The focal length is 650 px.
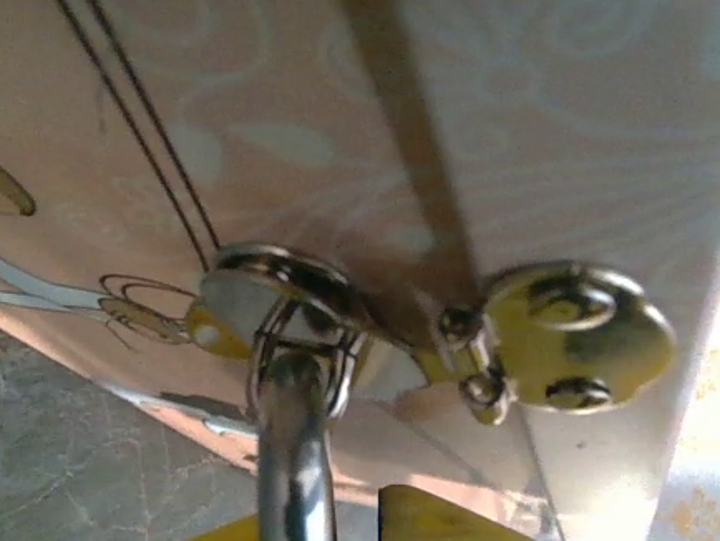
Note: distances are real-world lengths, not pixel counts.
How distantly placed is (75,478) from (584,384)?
0.084 meters

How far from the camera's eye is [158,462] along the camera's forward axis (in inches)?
4.80

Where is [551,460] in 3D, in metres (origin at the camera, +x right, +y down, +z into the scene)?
(0.023, 0.023, 0.079)

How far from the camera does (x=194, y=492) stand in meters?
0.133

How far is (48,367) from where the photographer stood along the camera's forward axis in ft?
0.319

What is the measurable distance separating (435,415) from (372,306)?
0.022 metres

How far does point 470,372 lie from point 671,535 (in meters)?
0.661

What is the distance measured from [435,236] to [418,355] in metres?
0.019

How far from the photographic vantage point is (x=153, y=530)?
4.76 inches

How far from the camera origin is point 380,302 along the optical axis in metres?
0.057

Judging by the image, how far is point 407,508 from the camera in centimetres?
8.3

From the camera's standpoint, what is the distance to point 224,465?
0.143 metres

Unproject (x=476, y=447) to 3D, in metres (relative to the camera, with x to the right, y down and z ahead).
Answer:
(0.015, 0.022, 0.081)

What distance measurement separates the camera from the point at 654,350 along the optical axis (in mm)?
51

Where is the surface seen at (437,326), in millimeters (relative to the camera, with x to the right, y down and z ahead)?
(7, 5, 57)

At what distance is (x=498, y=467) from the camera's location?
0.283 feet
